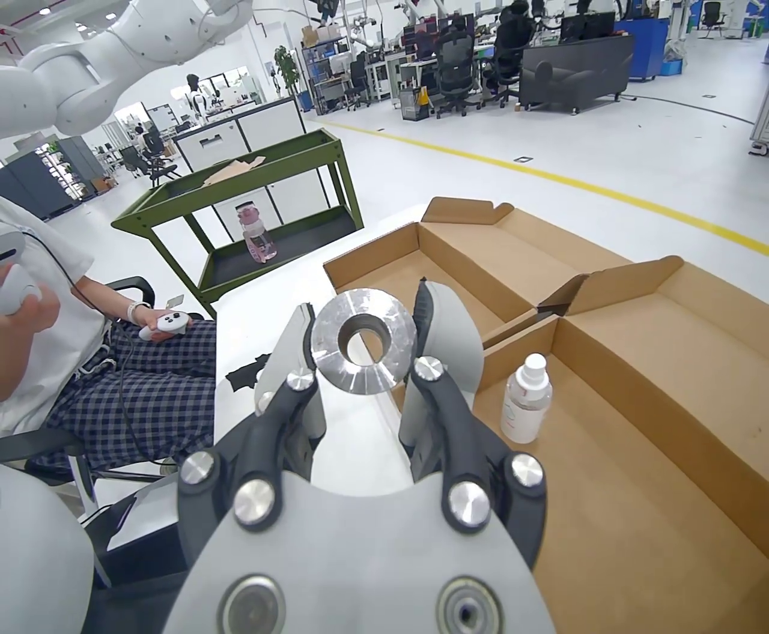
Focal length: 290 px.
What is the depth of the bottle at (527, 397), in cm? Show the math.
Actual size ≈ 4.0 cm
Endpoints: (504, 394), (551, 402)
Apparent size = √((551 - 504)² + (402 - 394)²) = 48 px
Distance from the camera = focal length × actual size / apparent size = 290 × 4.0 / 48 = 24.2 cm
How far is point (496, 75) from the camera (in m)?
3.626
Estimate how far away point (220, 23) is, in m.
0.452
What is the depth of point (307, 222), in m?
1.275
